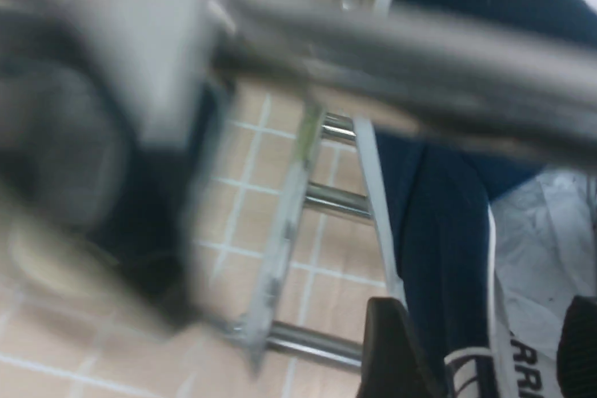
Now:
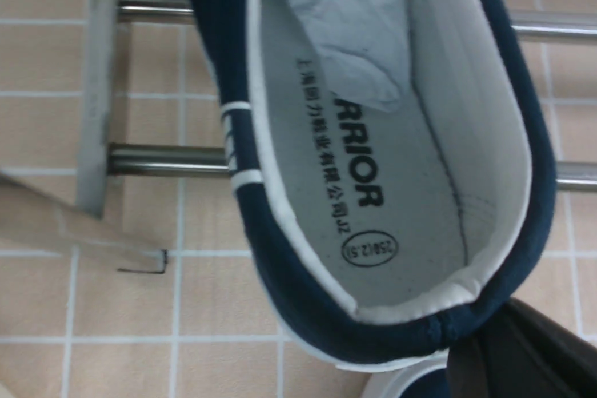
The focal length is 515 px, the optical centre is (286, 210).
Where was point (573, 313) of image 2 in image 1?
out of view
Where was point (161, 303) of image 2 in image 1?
out of view
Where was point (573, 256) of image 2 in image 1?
out of view
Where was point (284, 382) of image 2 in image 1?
out of view
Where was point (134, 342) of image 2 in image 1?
out of view
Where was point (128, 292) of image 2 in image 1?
out of view
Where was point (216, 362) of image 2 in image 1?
out of view
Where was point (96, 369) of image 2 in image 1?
out of view
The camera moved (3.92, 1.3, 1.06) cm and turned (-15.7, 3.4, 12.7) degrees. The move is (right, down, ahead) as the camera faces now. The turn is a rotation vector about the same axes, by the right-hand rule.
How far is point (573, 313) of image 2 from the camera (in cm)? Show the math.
In image 1: out of view, so can't triangulate
Depth ≈ 24.3 cm
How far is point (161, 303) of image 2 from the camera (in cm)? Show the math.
In image 1: out of view, so can't triangulate
Depth ≈ 23.6 cm
